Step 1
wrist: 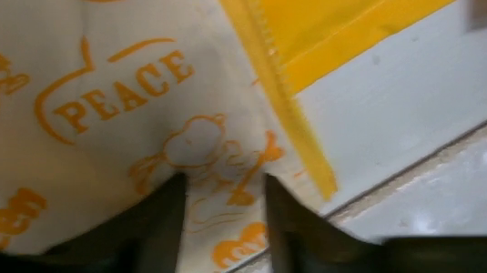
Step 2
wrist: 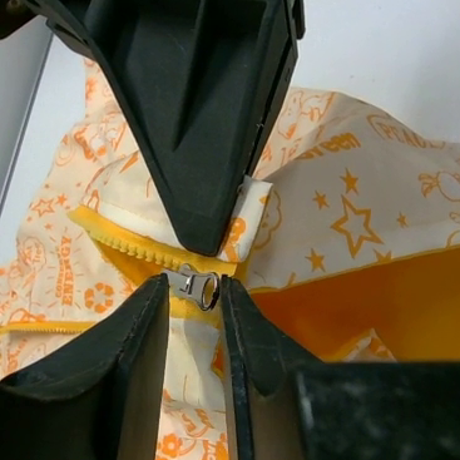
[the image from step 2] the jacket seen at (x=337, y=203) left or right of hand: right
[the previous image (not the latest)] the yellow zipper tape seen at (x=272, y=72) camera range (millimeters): 121
